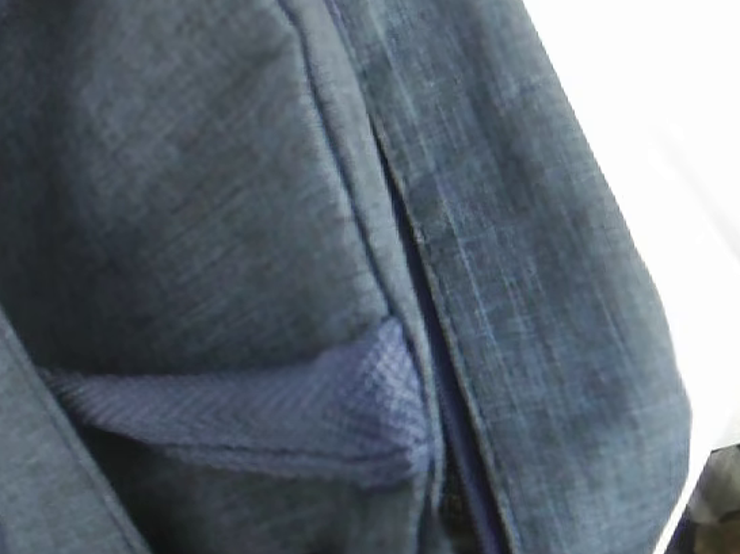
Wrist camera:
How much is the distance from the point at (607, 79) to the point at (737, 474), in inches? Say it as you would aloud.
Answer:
fifty-four inches
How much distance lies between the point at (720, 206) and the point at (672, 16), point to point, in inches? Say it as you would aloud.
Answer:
seven inches
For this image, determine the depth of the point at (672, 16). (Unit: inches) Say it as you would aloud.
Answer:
twenty-four inches
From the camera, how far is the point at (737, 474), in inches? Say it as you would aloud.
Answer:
sixty-five inches
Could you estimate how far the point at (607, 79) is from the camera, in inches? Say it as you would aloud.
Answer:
twenty-six inches
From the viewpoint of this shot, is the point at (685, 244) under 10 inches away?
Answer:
no
